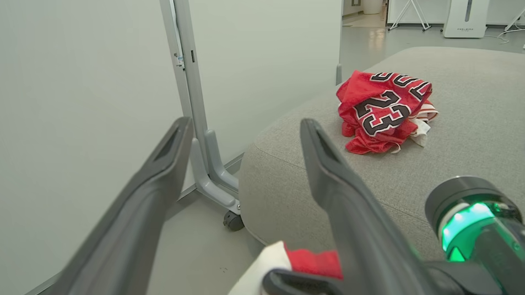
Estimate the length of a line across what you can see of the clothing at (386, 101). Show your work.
Actual size: about 13.0 cm
Edge pixels: (383, 72), (391, 147)
Size in the image = sqrt((391 - 383)^2 + (147 - 72)^2) = 75 px
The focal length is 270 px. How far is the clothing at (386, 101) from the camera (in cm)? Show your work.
Distance = focal length * actual size / size in the image = 270 * 13.0 / 75 = 46.8 cm
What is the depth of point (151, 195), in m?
0.072
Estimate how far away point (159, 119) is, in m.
0.739
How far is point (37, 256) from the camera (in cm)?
57.5
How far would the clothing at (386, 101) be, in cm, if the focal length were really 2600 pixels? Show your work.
Distance = focal length * actual size / size in the image = 2600 * 13.0 / 75 = 450.7 cm
